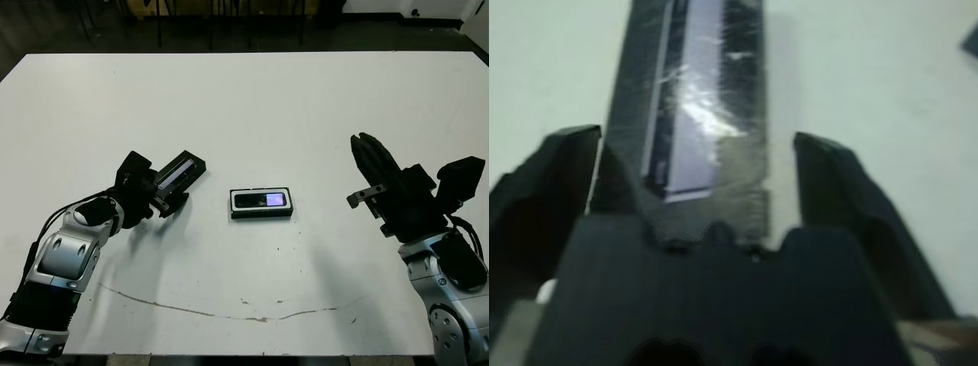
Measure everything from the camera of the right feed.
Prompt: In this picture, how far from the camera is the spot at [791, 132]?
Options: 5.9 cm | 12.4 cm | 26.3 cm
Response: 12.4 cm

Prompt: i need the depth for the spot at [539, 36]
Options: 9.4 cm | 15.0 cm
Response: 15.0 cm

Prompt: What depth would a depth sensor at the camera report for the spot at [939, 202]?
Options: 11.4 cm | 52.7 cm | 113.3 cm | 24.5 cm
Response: 11.4 cm

